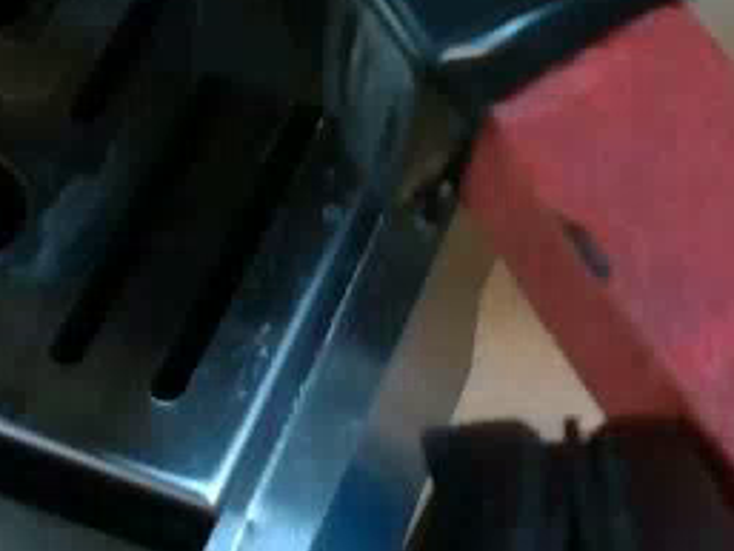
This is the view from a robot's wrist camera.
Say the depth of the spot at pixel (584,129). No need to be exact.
The spot at pixel (584,129) sits about 0.12 m away.

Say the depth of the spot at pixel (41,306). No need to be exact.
The spot at pixel (41,306) sits about 0.26 m away.

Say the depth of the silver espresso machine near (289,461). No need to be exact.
The silver espresso machine near (289,461) sits about 0.25 m away.

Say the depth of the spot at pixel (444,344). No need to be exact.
The spot at pixel (444,344) sits about 0.29 m away.

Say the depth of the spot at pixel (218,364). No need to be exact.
The spot at pixel (218,364) sits about 0.26 m away.

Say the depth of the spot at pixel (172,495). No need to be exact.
The spot at pixel (172,495) sits about 0.25 m away.

